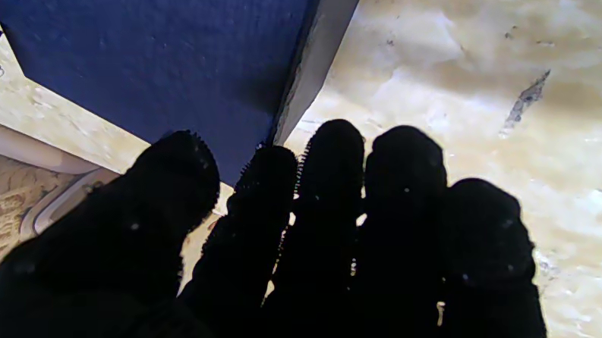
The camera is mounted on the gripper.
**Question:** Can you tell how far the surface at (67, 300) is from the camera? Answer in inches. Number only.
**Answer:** 2.2

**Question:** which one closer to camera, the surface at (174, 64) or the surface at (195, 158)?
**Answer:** surface at (195, 158)

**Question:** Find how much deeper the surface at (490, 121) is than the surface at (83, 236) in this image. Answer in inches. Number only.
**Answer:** 5.7

